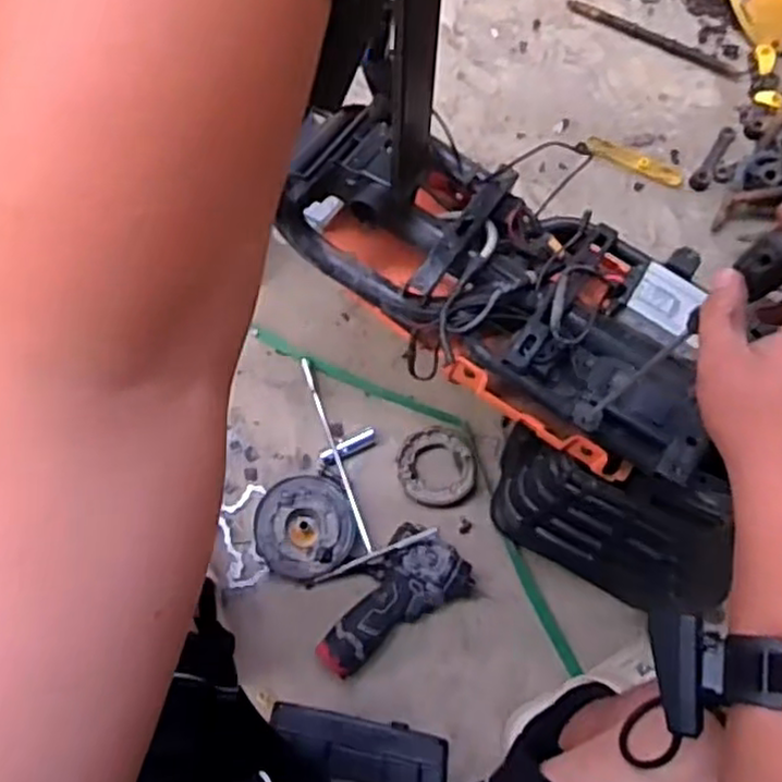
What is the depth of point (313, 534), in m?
0.976
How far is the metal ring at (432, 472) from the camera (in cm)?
101.3
